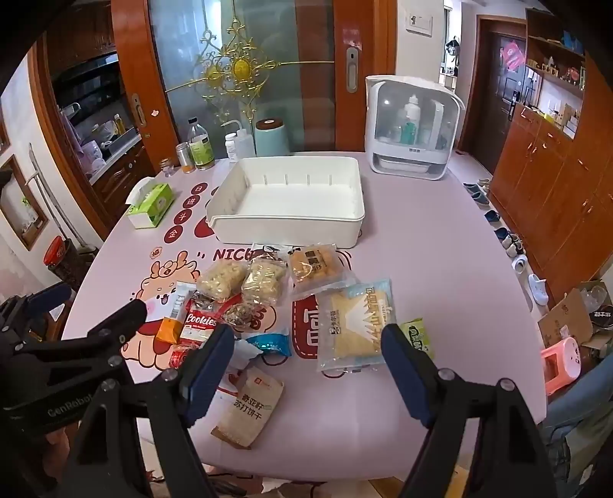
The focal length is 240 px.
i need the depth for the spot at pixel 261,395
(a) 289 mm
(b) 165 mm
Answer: (a) 289 mm
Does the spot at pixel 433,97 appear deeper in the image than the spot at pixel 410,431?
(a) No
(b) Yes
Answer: (b) Yes
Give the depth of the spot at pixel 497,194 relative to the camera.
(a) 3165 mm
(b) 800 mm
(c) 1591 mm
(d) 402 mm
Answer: (c) 1591 mm
